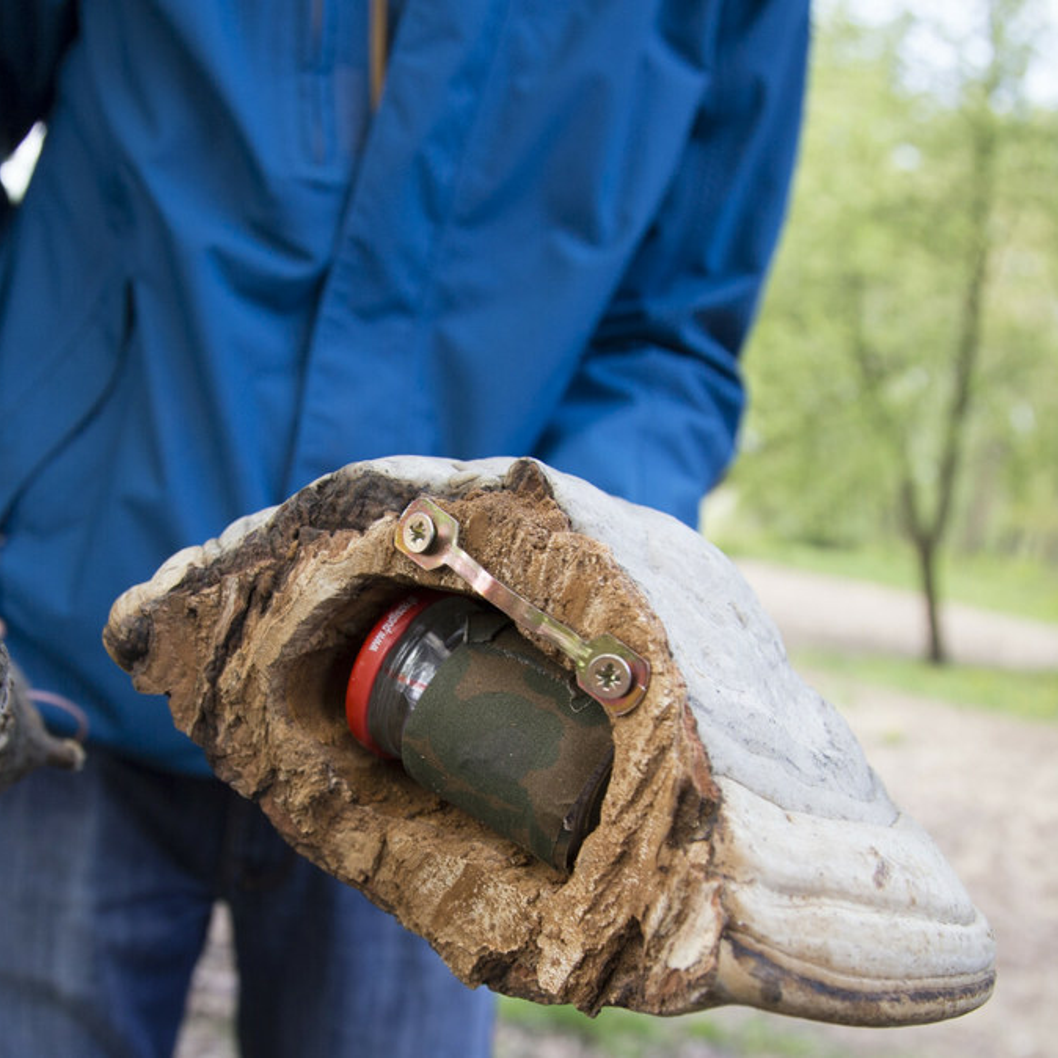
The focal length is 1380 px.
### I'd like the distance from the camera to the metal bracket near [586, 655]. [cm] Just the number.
40

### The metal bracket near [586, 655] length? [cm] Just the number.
9

